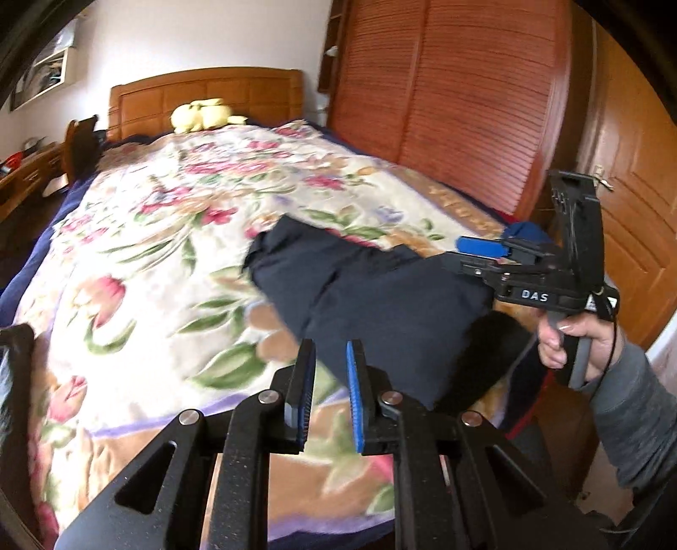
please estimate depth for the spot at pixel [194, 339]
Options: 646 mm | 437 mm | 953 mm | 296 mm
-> 296 mm
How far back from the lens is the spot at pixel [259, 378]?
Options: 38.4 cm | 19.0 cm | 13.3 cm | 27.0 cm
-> 27.0 cm
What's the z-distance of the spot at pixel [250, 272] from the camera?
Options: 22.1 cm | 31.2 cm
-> 31.2 cm
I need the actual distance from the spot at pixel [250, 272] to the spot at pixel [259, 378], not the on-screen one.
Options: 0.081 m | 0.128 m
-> 0.128 m
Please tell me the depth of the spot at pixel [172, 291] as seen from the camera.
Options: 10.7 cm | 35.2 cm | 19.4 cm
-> 35.2 cm
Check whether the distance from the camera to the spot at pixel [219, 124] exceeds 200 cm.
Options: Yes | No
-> No
